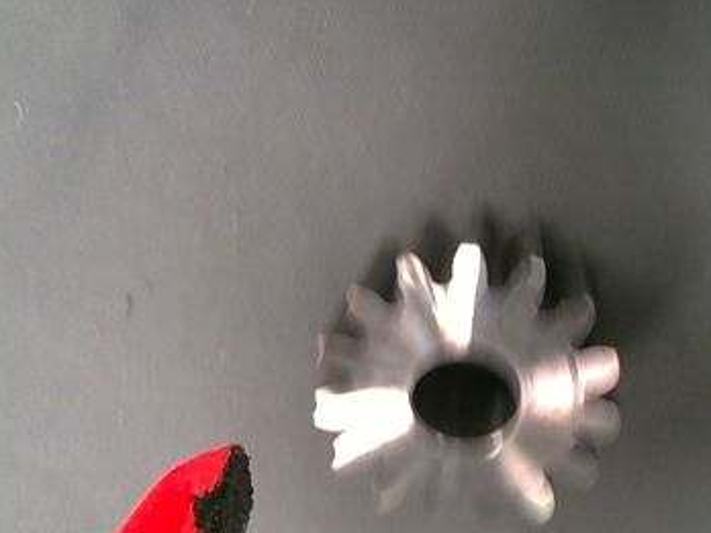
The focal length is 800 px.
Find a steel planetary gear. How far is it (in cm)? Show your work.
Pixel: (458, 384)
Edges: (322, 367), (606, 392)
Apparent span = √((606 - 322)² + (392 - 367)²) = 285 px
Physical span ≈ 4.2 cm
Depth = focal length × physical span / apparent span = 800 × 4.2 / 285 = 11.8 cm
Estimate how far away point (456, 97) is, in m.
0.12
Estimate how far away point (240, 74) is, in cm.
12.1
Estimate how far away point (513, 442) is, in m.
0.11
